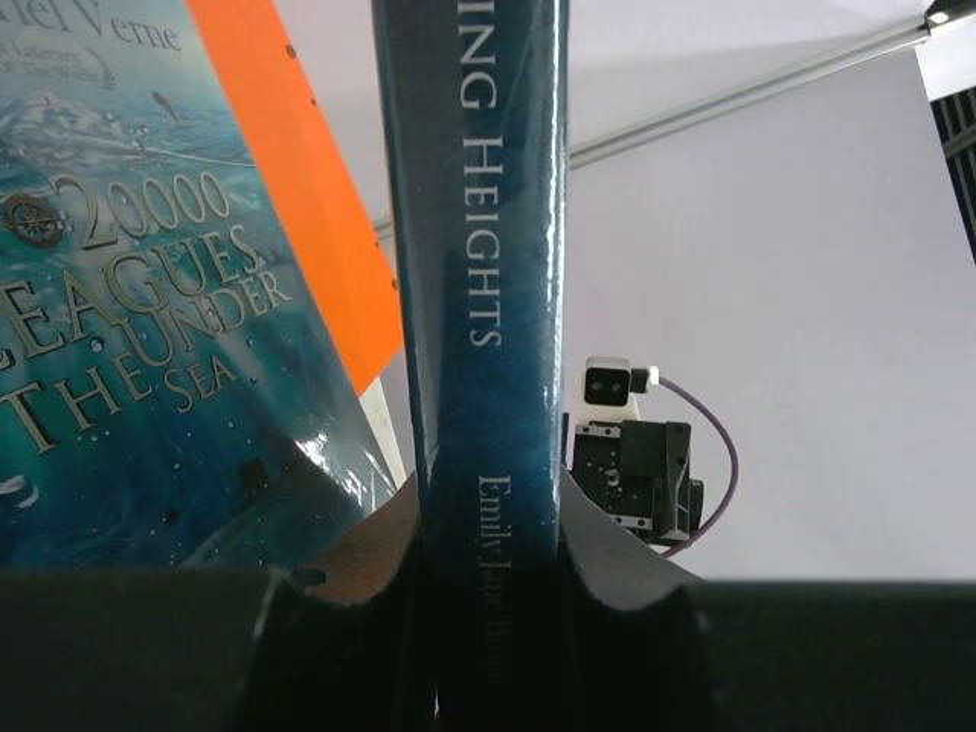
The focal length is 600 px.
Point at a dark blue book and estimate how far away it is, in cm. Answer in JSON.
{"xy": [473, 72], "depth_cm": 6.1}
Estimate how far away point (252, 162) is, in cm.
21.5
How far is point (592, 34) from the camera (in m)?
0.746
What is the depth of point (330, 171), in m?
0.393
